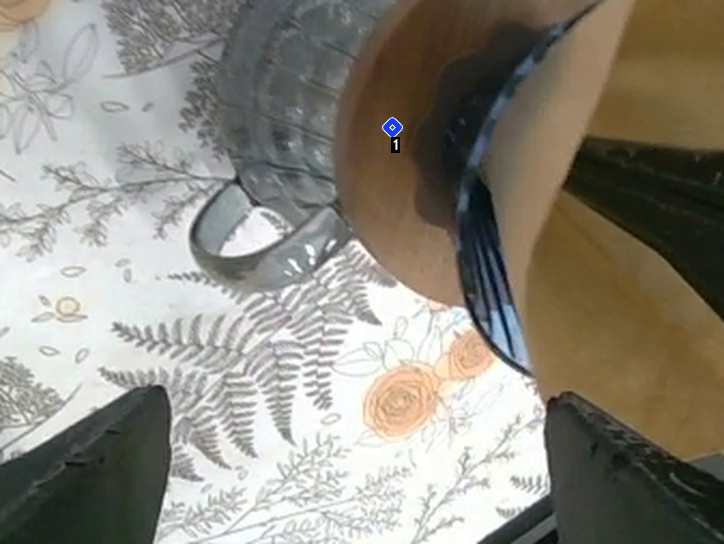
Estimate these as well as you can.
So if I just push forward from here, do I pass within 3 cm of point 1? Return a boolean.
True
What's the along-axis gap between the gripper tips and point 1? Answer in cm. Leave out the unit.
9.0
